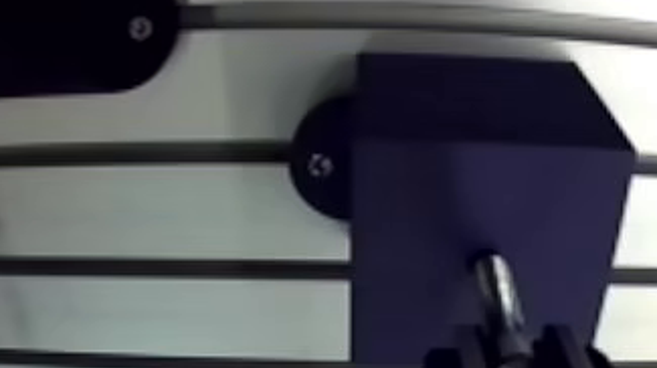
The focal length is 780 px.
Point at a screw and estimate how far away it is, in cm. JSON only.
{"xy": [142, 29], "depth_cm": 23.2}
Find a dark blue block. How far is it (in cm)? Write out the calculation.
Location: (492, 146)
Edges: (354, 211), (621, 211)
Size in pixels = 621 − 354 = 267 px
True size ≈ 7.2 cm
Distance from the camera = focal length × true size ÷ size in pixels = 780 × 7.2 ÷ 267 = 21.0 cm
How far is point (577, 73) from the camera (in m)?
0.237
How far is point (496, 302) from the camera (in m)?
0.190
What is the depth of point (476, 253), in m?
0.209
